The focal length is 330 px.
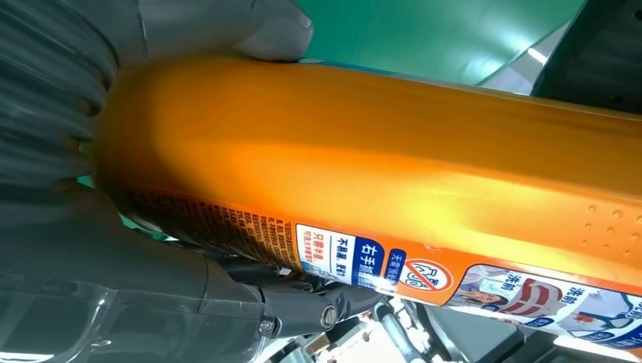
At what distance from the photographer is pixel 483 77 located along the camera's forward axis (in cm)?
81.9

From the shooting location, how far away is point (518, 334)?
121.8 centimetres

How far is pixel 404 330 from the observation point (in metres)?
1.635
